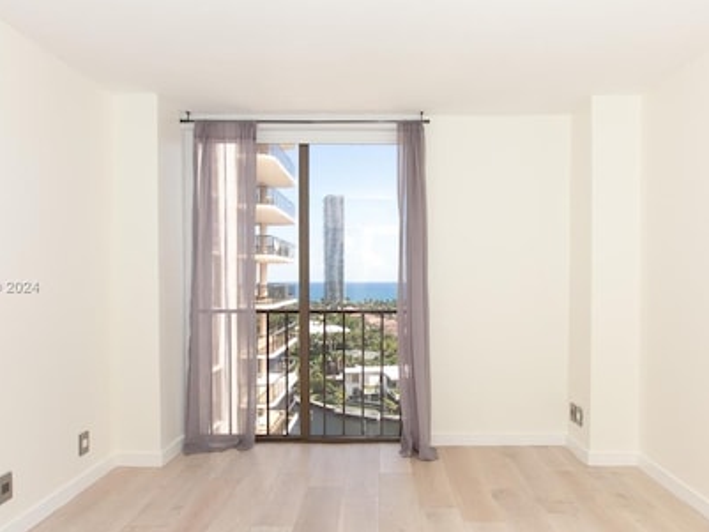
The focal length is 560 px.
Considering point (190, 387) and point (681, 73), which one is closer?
point (681, 73)

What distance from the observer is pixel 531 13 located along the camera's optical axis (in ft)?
7.68

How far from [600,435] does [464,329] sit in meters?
1.11

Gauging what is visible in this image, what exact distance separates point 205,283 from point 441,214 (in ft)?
5.54

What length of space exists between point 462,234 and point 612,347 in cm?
123

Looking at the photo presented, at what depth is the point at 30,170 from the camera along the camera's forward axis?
109 inches

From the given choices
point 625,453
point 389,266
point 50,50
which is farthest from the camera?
point 389,266

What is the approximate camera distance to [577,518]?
8.77 feet

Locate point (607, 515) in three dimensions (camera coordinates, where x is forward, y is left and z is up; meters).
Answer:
(2.70, -1.27, -1.25)

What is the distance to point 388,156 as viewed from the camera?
13.3ft

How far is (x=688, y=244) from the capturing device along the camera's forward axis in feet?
9.48

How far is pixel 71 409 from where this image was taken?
122 inches

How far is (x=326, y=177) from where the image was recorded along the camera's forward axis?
4.06m

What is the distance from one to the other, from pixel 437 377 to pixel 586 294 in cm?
115

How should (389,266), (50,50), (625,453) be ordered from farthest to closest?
(389,266), (625,453), (50,50)

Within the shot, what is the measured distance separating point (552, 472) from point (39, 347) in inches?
116

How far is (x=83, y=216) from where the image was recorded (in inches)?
129

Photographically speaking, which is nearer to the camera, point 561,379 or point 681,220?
point 681,220

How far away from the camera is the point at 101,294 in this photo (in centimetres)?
346

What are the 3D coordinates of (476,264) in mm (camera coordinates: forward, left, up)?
(3910, -867, 8)

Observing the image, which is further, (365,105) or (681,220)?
(365,105)

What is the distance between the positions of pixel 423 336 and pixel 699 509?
1.80 m

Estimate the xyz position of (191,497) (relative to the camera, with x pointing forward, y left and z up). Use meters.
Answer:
(3.02, 0.88, -1.26)
